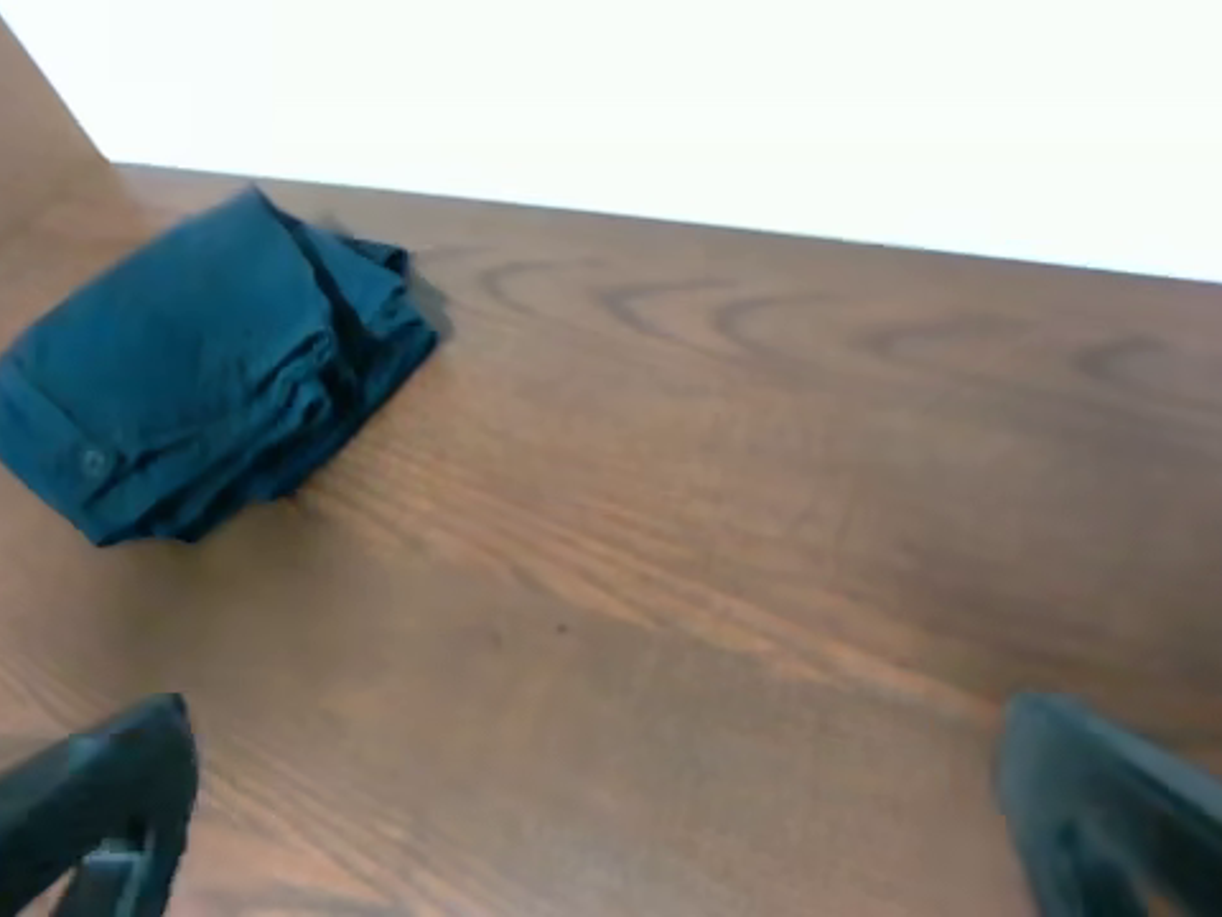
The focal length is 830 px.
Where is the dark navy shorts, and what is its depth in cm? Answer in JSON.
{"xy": [166, 406], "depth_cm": 56.6}
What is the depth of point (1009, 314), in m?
0.55
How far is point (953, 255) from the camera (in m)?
0.59
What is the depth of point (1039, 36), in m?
0.46
